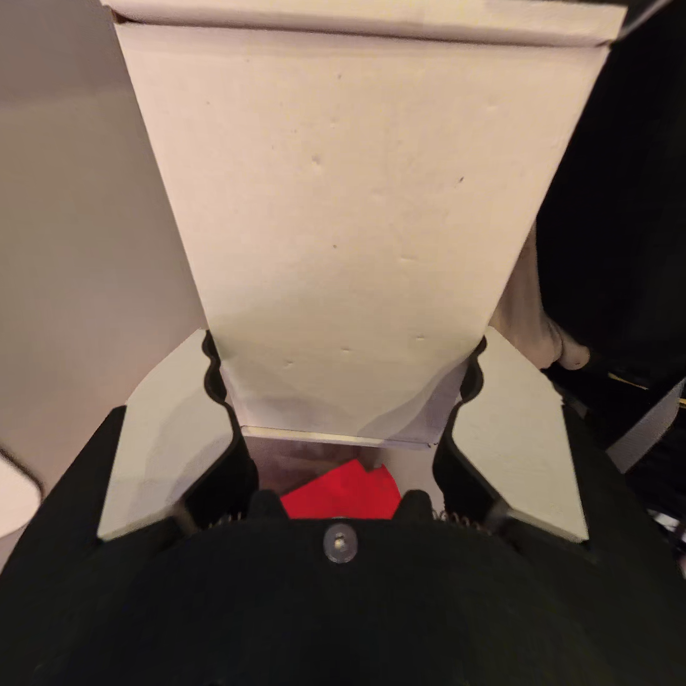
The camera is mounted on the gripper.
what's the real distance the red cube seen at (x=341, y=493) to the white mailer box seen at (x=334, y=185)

26.0 centimeters

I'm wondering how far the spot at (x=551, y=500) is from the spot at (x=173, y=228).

20.4 centimeters

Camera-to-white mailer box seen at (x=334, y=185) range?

7.7 centimeters

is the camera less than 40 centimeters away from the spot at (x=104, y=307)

yes

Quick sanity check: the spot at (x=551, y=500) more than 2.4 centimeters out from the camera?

yes

